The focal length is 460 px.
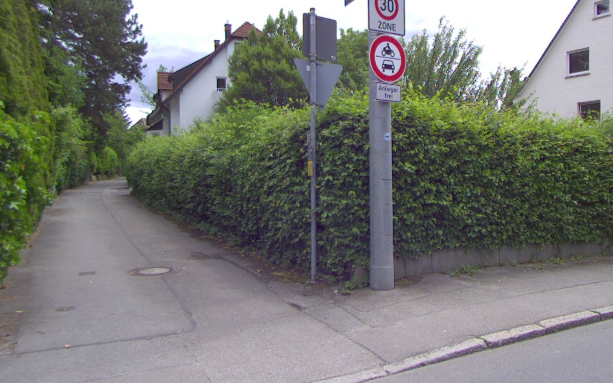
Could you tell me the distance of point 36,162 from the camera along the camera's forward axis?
4863 mm

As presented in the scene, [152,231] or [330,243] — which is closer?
[330,243]

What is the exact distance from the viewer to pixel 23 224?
5023 millimetres

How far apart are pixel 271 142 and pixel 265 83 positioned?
21.8m

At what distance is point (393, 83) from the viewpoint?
5984 mm

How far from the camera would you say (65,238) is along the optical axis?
10084 mm

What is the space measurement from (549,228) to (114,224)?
33.8 ft

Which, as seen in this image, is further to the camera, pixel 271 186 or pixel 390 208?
pixel 271 186

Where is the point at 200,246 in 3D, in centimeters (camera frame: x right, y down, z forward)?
(-214, 106, 944)

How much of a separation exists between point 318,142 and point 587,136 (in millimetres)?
5479

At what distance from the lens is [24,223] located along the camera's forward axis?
16.6ft

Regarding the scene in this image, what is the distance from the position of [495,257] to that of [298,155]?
3632mm

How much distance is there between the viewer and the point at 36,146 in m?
4.89

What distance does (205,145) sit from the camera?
36.2ft

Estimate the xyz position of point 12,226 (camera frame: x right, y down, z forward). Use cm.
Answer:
(-296, 33, 479)

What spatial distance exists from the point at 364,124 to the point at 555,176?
13.1 feet

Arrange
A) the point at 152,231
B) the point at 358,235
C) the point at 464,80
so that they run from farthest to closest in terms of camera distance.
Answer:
the point at 464,80 → the point at 152,231 → the point at 358,235

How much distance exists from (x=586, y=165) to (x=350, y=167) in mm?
5027

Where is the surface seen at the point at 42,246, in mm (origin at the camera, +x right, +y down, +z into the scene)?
(-5055, 1009, 9102)

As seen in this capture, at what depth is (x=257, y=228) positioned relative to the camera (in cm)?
858

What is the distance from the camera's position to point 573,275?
271 inches

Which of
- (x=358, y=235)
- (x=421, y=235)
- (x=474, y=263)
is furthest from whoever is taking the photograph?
(x=474, y=263)
